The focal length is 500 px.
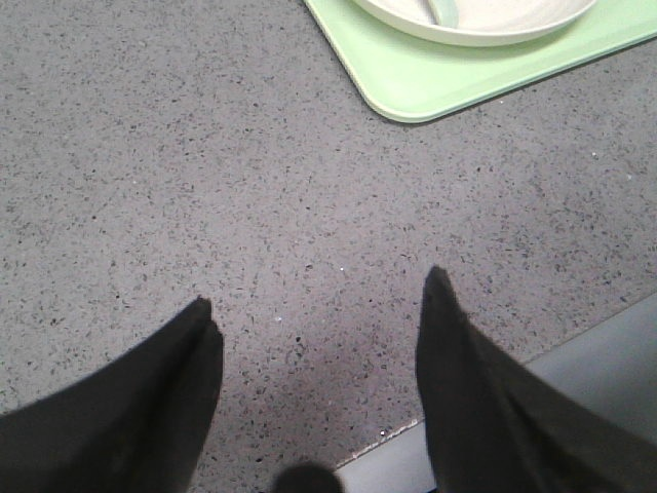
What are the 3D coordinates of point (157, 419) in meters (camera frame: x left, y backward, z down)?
(0.027, -0.080, 0.031)

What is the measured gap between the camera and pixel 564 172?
1.078 ft

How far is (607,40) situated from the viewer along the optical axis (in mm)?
383

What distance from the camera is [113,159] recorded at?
31.9cm

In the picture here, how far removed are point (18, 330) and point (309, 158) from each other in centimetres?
18.9

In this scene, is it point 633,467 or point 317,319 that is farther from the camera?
point 317,319

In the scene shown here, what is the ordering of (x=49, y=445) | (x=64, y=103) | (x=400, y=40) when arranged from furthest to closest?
(x=400, y=40) → (x=64, y=103) → (x=49, y=445)

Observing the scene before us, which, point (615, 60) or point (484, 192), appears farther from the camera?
point (615, 60)

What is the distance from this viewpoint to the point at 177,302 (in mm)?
278

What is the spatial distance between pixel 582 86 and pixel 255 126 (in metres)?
0.235

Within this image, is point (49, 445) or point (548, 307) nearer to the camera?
point (49, 445)

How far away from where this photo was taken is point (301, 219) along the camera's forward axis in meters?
0.305

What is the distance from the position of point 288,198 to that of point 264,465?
14.8 cm

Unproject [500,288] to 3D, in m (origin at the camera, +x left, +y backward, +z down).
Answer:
(-0.098, -0.289, 0.037)

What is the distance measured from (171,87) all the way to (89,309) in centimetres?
16.0

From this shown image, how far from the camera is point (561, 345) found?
0.896ft

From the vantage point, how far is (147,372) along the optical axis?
8.0 centimetres

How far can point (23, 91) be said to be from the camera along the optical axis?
34.1 centimetres

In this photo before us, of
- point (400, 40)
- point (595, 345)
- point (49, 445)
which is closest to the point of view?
point (49, 445)

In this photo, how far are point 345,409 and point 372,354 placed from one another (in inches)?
1.22

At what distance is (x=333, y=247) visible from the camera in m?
0.297

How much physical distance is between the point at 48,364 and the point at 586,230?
0.312 metres

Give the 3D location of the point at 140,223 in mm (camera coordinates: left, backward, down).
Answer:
(112, -300, 0)
